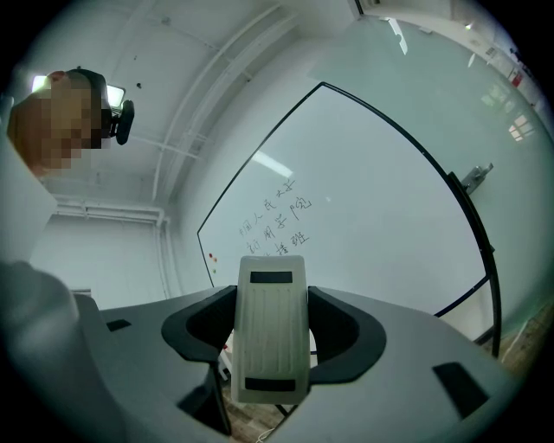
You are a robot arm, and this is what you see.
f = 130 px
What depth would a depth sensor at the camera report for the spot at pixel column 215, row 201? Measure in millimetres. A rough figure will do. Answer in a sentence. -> The camera depth at the spot at pixel column 215, row 201 is 1495 mm.
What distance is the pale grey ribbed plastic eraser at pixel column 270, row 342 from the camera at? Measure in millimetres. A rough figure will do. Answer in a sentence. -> The pale grey ribbed plastic eraser at pixel column 270, row 342 sits 67 mm from the camera.
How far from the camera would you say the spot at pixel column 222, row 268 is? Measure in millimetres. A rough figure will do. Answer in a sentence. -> The distance between the lens and the spot at pixel column 222, row 268 is 718 mm.
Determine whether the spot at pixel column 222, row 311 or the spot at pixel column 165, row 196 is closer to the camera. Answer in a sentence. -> The nearer to the camera, of the spot at pixel column 222, row 311 and the spot at pixel column 165, row 196, is the spot at pixel column 222, row 311.
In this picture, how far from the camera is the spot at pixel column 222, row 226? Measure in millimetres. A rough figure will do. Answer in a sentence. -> Relative to the camera, the spot at pixel column 222, row 226 sits at a depth of 720 mm.
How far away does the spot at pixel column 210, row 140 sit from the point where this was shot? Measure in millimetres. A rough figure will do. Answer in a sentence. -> Seen from the camera, the spot at pixel column 210, row 140 lies at a depth of 1561 mm.
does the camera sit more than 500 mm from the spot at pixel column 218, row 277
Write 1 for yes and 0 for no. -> 1
